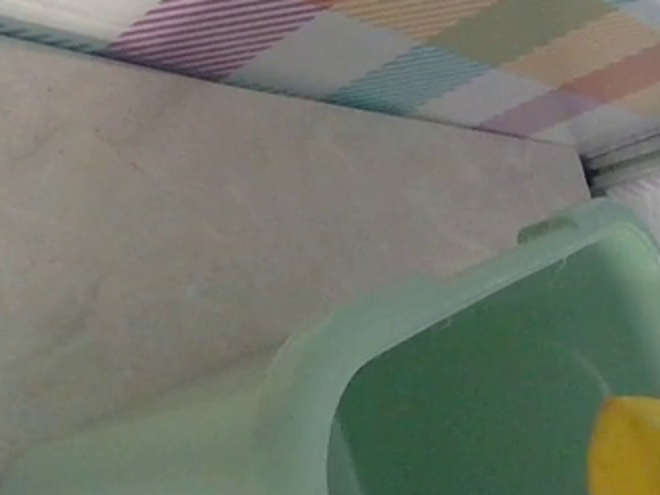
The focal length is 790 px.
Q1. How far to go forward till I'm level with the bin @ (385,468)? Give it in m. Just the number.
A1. 0.234

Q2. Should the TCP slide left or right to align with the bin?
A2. right

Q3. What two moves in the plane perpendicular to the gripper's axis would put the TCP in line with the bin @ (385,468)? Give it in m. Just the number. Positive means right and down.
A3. (0.078, 0.268)

